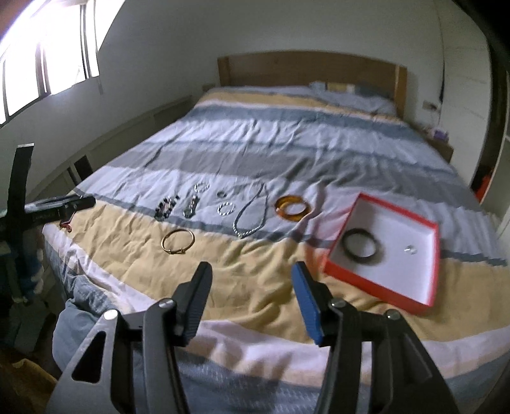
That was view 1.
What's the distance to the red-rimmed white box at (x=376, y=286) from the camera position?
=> 227 millimetres.
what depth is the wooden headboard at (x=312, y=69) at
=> 1337 millimetres.
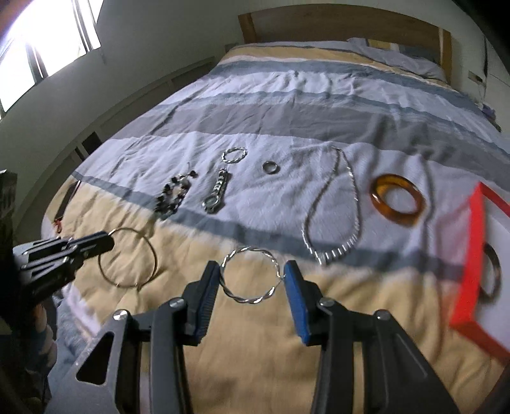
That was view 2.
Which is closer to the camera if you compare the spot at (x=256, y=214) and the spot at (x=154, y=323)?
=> The spot at (x=154, y=323).
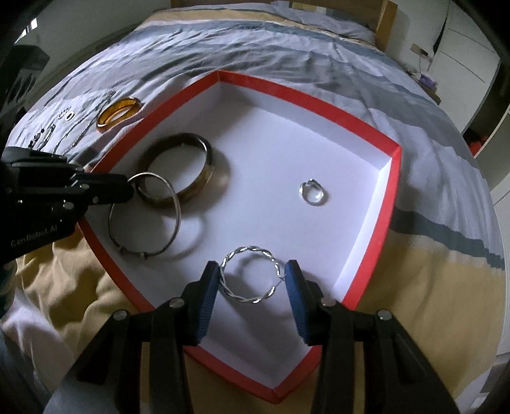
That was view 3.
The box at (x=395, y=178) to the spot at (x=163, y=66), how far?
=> 421 millimetres.
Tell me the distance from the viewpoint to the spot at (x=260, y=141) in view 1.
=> 724 millimetres.
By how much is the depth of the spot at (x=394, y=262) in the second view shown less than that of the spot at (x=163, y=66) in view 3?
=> 131 millimetres.
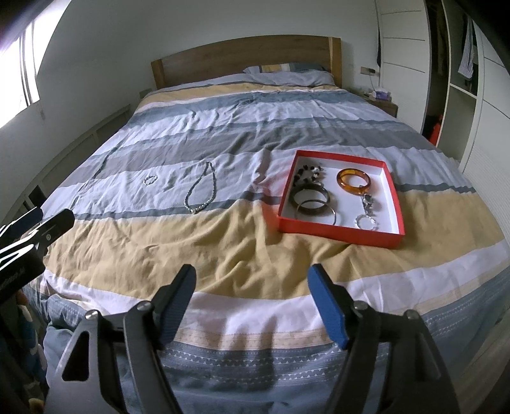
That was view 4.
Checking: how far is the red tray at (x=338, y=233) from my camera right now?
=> 265 millimetres.
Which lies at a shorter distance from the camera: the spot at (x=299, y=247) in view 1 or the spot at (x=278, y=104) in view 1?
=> The spot at (x=299, y=247) in view 1.
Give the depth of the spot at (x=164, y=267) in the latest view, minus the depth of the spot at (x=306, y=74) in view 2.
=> -336 millimetres.
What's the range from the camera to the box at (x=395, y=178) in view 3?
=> 110 millimetres.
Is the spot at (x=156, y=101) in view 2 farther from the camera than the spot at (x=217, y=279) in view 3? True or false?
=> True.
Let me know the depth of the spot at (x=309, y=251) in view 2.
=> 177 millimetres.
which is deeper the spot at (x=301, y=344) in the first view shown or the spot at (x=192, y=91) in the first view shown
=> The spot at (x=192, y=91) in the first view shown.
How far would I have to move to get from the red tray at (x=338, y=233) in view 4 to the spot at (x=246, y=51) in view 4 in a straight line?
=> 1853 millimetres.
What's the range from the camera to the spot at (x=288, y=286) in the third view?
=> 105 millimetres.
